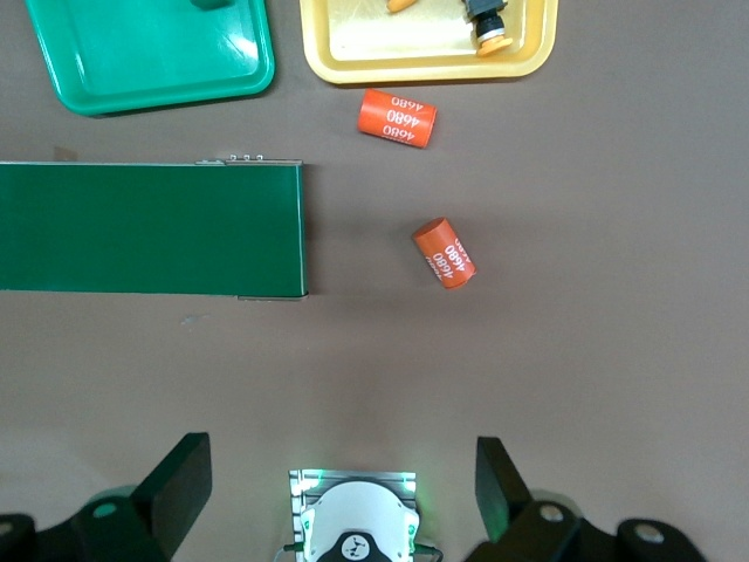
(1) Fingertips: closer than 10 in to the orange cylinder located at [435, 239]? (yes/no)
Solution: no
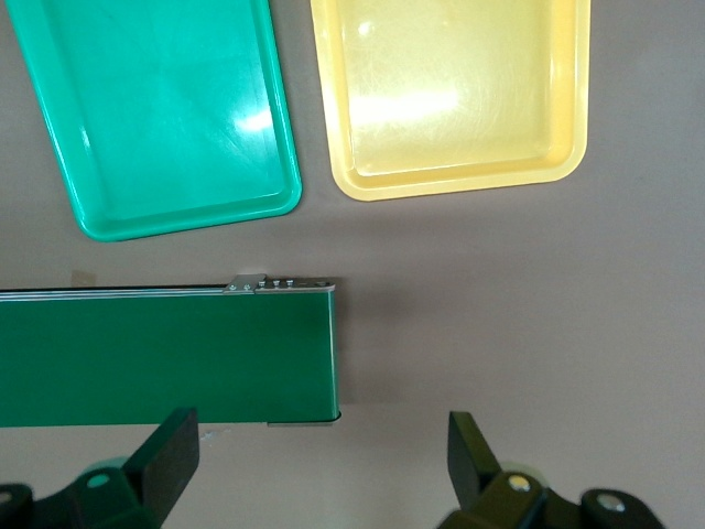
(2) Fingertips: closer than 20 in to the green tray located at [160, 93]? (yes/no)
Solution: yes
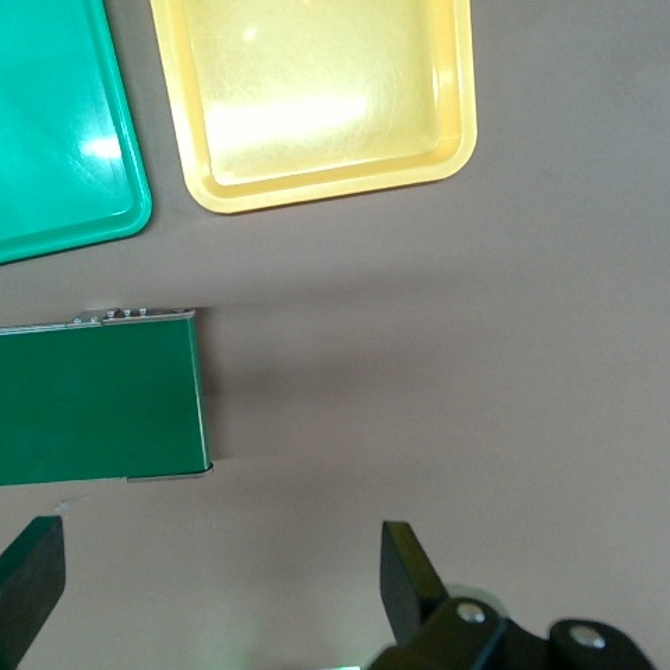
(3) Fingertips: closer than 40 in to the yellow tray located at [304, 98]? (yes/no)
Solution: yes
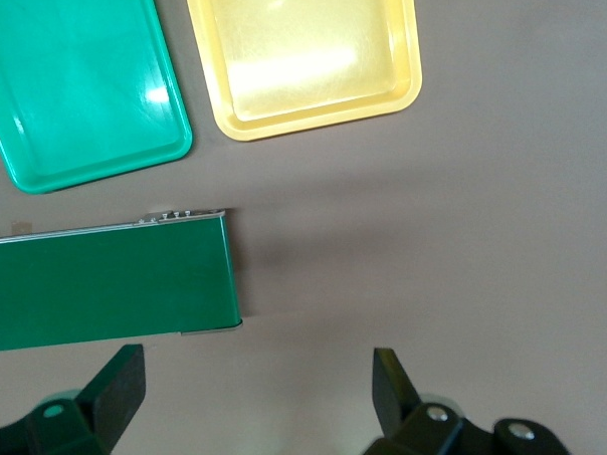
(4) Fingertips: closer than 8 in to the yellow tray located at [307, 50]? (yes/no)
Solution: no
